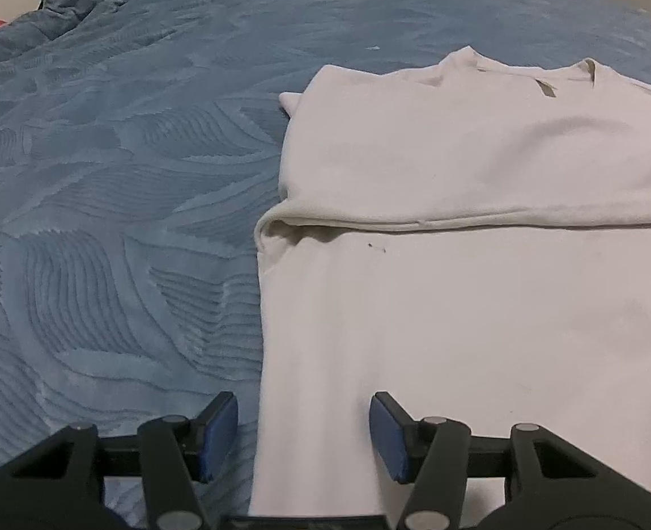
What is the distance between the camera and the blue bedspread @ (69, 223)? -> 28.4 cm
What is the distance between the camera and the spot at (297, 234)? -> 24.5 cm
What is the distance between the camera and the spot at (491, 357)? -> 18.2 cm
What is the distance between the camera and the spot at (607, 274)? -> 21.1 cm
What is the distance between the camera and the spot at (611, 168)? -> 27.0 cm
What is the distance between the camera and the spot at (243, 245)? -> 25.1 cm
